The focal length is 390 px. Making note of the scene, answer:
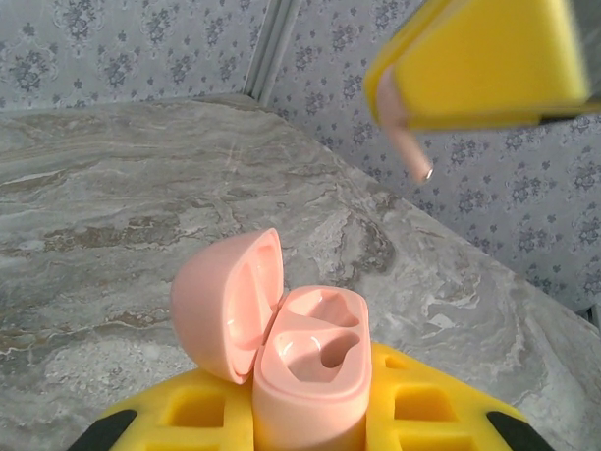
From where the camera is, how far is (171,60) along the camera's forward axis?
0.607 meters

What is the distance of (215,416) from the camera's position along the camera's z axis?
6.8cm

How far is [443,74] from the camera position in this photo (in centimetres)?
9.1

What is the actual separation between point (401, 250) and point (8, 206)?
43.1 centimetres

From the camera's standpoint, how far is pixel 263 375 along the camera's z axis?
0.203ft

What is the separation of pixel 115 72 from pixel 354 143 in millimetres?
424

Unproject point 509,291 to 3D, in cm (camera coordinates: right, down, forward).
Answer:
(29.5, 9.3, 53.8)

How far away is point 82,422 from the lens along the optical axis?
22.8 centimetres

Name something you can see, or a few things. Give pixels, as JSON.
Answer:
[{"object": "salmon-pink charging case", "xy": [308, 378]}]

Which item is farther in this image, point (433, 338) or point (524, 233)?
point (524, 233)

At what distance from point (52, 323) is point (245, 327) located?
261mm

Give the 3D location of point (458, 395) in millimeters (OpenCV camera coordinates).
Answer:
(27, 29, 66)

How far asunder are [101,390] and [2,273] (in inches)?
4.75

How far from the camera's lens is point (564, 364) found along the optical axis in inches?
17.88

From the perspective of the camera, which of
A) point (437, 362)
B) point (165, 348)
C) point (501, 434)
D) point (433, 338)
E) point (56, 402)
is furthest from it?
point (433, 338)

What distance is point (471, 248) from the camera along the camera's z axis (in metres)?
0.600

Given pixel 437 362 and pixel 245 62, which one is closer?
pixel 437 362

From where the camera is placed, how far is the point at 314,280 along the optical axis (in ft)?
1.325
